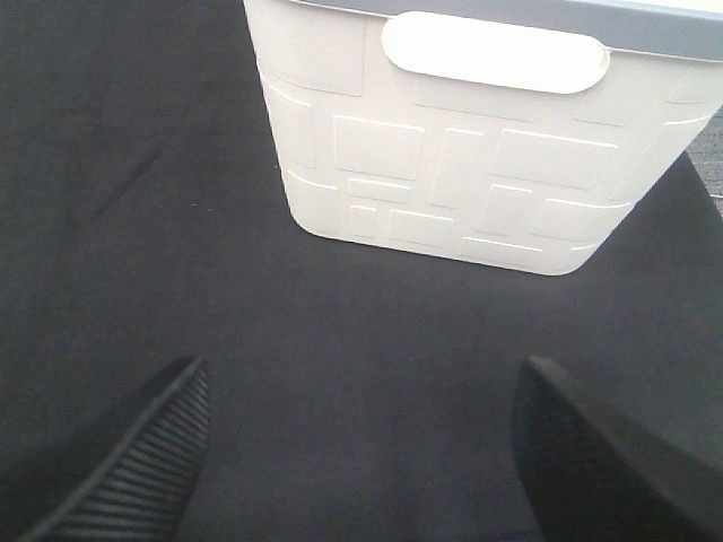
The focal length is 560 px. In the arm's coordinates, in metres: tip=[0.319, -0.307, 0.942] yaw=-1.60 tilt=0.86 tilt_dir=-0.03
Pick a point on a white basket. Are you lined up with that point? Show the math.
White basket: at (475, 148)
Where the gripper would land if lowered straight down: (351, 497)
Gap right in the picture: about 0.061 m
Gap up in the picture: about 0.153 m
Picture right, in the arm's axes = (cos(yaw), sin(yaw)) = (cos(-1.60), sin(-1.60)) = (-0.029, -1.000)
Picture up, in the arm's axes = (-sin(yaw), cos(yaw)) = (1.000, -0.029)
Move = gap right * picture right + gap up * picture up = 0.061 * (-0.029, -1.000) + 0.153 * (1.000, -0.029) = (0.151, -0.065) m
Goal = tip + move = (0.319, -0.307) + (0.151, -0.065) = (0.470, -0.372) m
Distance to move = sqrt(0.151^2 + (-0.065)^2) = 0.164 m
Lined up (within 0.02 m)? 0.164 >= 0.02, so no
